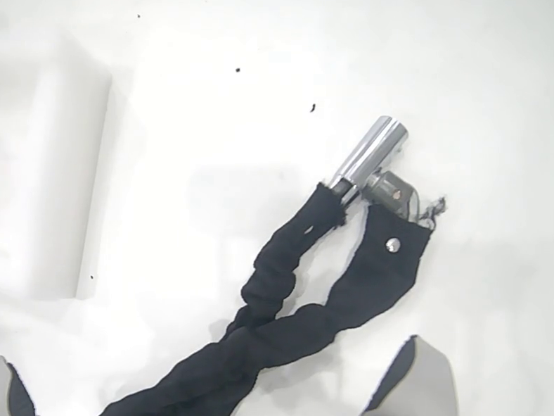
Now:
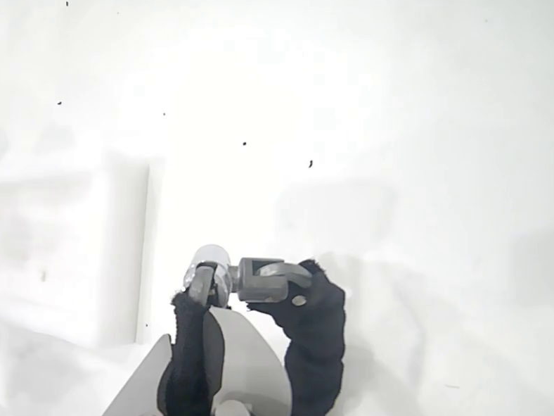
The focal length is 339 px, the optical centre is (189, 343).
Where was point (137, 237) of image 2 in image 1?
[89, 164]
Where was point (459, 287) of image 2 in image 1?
[453, 264]
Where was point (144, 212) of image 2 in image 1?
[100, 133]
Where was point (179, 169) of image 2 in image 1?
[152, 86]
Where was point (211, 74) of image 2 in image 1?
out of view
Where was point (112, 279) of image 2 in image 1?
[54, 211]
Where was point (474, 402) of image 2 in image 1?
hidden
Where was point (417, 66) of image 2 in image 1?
[443, 20]
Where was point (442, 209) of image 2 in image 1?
[449, 179]
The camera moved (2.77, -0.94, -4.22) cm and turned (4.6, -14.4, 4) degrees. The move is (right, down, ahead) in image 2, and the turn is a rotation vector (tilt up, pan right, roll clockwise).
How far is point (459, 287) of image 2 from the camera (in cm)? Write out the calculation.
In image 1: (453, 264)
Lens distortion: too large to triangulate
Depth by eye ≈ 17.7 cm
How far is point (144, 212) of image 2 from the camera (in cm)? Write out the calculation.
In image 1: (100, 133)
Lens distortion: too large to triangulate
Depth by eye ≈ 28.6 cm
